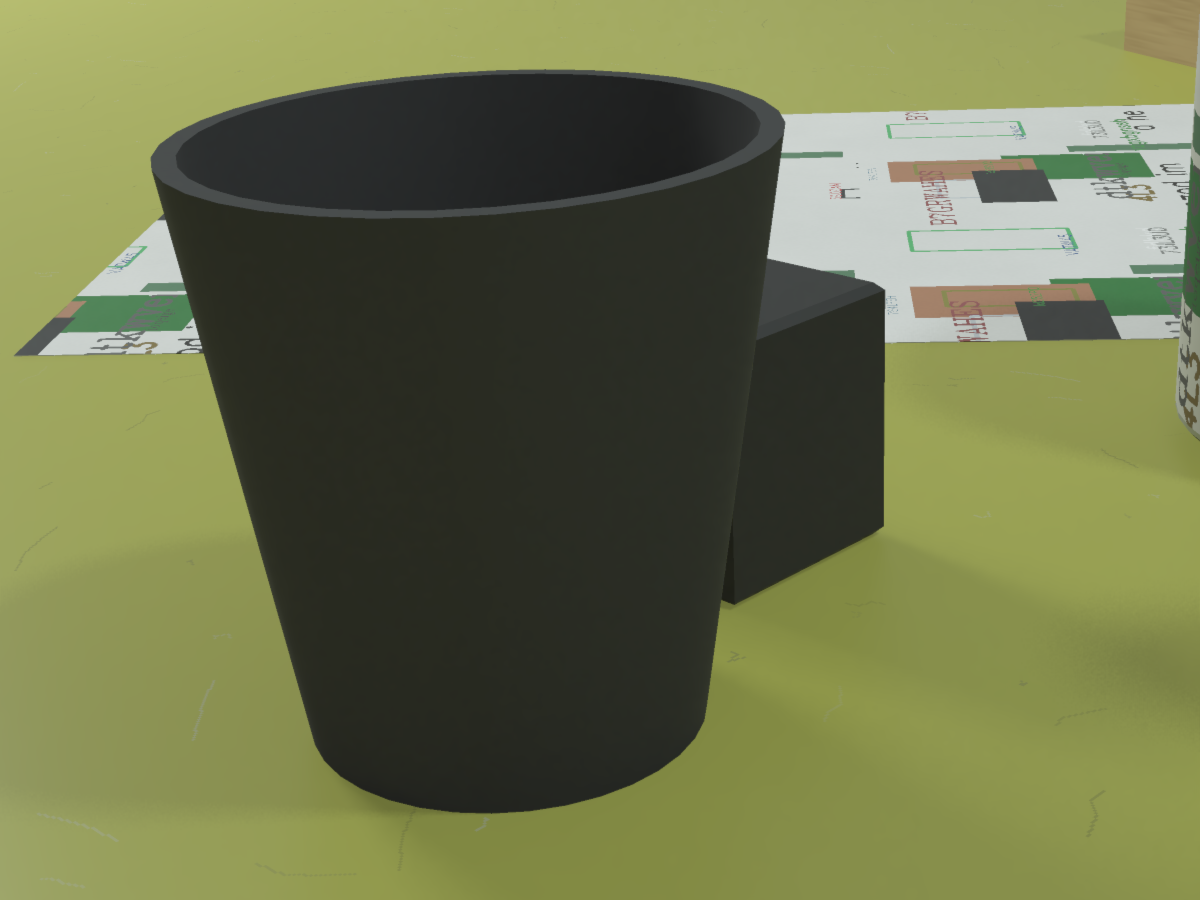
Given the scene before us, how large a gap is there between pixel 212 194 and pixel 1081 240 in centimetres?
29.1

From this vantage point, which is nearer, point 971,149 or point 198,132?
point 198,132

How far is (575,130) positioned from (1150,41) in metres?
0.430

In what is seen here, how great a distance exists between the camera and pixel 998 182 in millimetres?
526

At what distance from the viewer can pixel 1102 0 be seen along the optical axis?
76.3cm

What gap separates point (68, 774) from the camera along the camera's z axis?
26.9cm

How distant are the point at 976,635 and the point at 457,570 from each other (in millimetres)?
92

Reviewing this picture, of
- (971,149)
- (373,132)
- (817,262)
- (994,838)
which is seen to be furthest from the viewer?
(971,149)

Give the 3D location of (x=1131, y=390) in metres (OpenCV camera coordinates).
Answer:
(0.100, -0.011, 0.383)

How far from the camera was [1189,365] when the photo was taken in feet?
1.145

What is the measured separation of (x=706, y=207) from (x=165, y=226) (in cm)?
32.2

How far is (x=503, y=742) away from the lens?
0.819ft

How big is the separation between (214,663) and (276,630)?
0.041ft

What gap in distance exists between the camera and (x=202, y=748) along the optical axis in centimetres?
27.4

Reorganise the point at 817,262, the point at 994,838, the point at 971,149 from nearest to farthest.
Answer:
the point at 994,838 → the point at 817,262 → the point at 971,149

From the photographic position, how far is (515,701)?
247 mm

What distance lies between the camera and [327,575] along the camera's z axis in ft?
0.802

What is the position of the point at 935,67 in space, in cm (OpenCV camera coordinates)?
(10.9, -12.4, 66.4)

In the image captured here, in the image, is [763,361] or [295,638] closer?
[295,638]

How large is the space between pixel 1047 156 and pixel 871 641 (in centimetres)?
28.8

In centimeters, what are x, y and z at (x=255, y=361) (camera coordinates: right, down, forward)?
(-3.9, -1.0, 23.4)

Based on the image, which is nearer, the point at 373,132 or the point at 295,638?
the point at 295,638

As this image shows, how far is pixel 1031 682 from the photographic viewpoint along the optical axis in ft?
0.919
